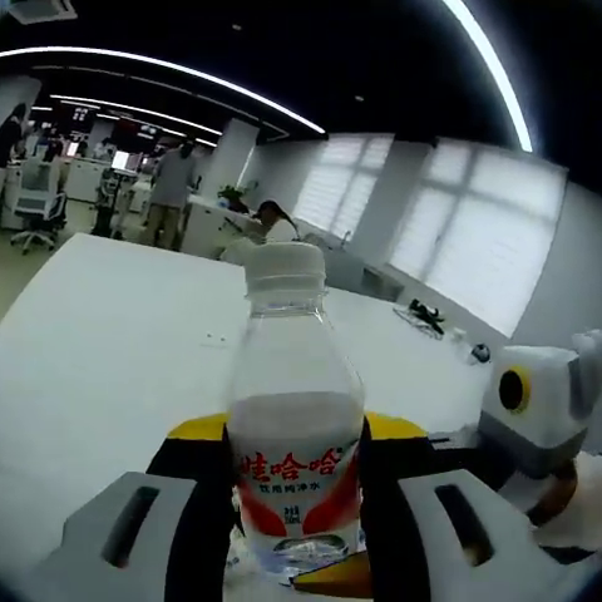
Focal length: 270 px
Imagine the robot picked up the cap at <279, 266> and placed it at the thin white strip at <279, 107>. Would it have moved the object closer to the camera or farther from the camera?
farther
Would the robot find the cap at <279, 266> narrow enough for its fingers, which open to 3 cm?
yes
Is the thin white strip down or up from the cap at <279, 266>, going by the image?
up
